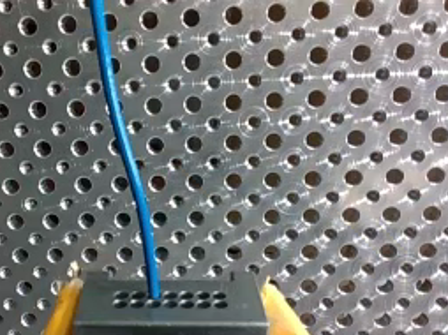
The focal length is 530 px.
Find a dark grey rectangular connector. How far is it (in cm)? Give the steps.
Position in the image: (205, 320)
Edge pixels: (76, 315), (265, 315)
Size in the image = 265 − 76 = 189 px
Real size ≈ 4.0 cm
Depth = focal length × real size / size in the image = 530 × 4.0 / 189 = 11.2 cm
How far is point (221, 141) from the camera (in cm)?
27.2
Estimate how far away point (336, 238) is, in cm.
28.2
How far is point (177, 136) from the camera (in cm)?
27.3
